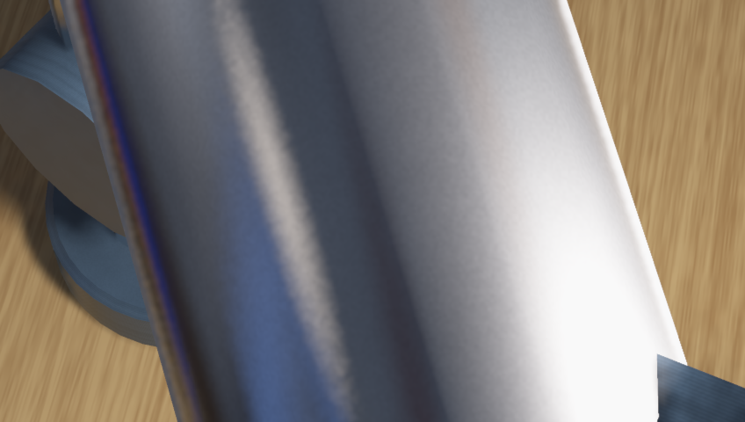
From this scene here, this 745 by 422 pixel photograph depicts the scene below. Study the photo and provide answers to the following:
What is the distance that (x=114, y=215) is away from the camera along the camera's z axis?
0.686 meters

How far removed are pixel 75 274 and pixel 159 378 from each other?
0.060 m

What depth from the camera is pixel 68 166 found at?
0.676 metres

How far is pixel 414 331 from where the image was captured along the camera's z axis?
21.9 cm

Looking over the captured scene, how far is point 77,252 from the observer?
2.492ft

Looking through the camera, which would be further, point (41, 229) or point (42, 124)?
point (41, 229)

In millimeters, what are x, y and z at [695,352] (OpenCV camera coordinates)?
(145, 64, 781)

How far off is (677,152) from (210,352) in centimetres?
62.1

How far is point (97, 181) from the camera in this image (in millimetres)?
668

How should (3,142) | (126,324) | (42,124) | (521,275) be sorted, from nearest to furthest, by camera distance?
(521,275) → (42,124) → (126,324) → (3,142)

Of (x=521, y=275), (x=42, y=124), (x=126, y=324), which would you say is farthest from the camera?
(x=126, y=324)

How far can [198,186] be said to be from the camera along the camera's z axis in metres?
0.232

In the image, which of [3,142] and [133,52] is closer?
[133,52]

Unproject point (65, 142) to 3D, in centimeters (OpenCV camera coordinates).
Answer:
(-11.7, -2.6, 65.8)

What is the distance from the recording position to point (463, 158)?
22.5cm

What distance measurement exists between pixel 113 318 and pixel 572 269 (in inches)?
21.75

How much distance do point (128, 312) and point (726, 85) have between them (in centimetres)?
31.3

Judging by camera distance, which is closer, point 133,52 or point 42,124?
point 133,52

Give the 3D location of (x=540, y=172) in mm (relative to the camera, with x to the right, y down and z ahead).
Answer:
(22, -5, 230)

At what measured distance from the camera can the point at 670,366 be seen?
23.3cm

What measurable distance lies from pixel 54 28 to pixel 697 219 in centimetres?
32.6

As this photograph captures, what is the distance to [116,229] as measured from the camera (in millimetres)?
698
